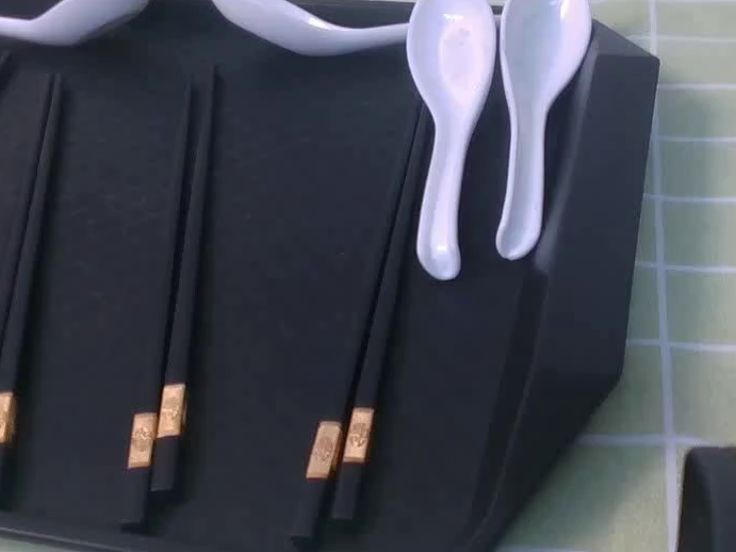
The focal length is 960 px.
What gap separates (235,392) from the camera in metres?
0.32

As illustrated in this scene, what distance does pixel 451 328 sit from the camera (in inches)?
12.92

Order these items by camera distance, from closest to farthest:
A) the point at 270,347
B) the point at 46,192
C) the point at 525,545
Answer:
the point at 525,545
the point at 270,347
the point at 46,192

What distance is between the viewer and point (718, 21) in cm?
44.9

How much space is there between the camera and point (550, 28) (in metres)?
0.42

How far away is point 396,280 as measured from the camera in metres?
0.35

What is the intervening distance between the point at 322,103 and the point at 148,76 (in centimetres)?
9.3

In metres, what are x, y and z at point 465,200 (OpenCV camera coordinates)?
(0.038, -0.029, 0.376)

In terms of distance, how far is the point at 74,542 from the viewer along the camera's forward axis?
0.918 feet

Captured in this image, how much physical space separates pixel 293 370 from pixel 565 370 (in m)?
0.10

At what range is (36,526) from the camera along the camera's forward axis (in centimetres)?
28.7

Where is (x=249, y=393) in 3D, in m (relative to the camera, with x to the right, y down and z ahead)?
(-0.039, 0.039, 0.322)

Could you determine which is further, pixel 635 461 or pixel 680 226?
pixel 680 226

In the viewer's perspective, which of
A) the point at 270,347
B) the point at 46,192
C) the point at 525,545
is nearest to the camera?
the point at 525,545

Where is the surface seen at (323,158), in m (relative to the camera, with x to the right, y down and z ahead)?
(-0.019, -0.050, 0.412)

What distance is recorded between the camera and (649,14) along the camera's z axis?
0.47m

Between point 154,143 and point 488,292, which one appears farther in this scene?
point 154,143

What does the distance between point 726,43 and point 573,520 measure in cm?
26.5

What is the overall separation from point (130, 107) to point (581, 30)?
0.21 meters

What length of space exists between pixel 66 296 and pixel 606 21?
0.28m

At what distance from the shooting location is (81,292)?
368 mm

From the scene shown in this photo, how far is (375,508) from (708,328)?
124 mm

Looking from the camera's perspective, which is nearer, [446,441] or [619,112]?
[446,441]
